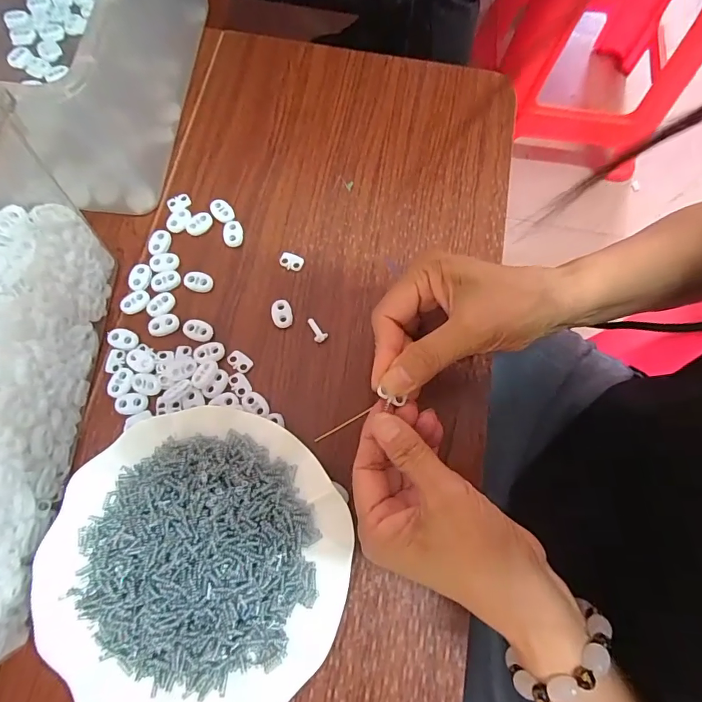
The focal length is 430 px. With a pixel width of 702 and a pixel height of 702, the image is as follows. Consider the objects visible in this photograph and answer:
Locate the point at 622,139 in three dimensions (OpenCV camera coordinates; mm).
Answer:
(573, -447, 908)

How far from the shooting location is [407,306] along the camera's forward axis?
0.25 meters

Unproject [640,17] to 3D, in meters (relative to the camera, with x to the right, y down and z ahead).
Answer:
(0.697, -0.803, 1.033)

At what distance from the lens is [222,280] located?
0.34 meters

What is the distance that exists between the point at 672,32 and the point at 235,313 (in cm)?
117.0

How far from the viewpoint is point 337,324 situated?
0.33 m

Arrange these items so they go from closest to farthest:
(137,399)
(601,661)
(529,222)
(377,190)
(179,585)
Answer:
(601,661), (179,585), (137,399), (377,190), (529,222)

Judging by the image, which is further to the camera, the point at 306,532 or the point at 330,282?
the point at 330,282

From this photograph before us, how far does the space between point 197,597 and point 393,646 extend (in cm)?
12.8

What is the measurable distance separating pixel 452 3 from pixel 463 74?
36.6cm

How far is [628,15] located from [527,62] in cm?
45.5

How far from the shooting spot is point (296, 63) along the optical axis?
40.7cm

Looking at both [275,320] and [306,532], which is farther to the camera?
[275,320]

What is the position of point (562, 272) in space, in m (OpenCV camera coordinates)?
(0.127, -0.047, 0.258)

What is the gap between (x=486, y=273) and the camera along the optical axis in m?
0.24

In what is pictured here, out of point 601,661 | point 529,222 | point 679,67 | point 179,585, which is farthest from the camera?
point 529,222

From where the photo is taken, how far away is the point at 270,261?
35.1 centimetres

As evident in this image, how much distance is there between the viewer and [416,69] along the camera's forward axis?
41.0cm

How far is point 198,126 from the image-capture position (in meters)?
0.39

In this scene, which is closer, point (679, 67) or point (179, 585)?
point (179, 585)

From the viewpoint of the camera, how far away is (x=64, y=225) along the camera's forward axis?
277mm

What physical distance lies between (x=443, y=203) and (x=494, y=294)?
6.37 inches

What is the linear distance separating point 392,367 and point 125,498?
19.3cm
